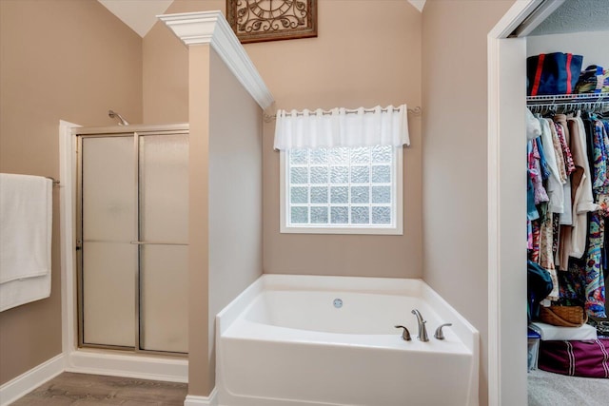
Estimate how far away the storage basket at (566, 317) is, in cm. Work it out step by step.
Edges: (539, 315), (587, 317)
Real span ≈ 34.2 cm
Apparent span = sqrt((587 - 539)^2 + (317 - 315)^2) = 48 px
Focal length ≈ 270 px
Distance = focal length * real span / apparent span = 270 * 34.2 / 48 = 192.4 cm
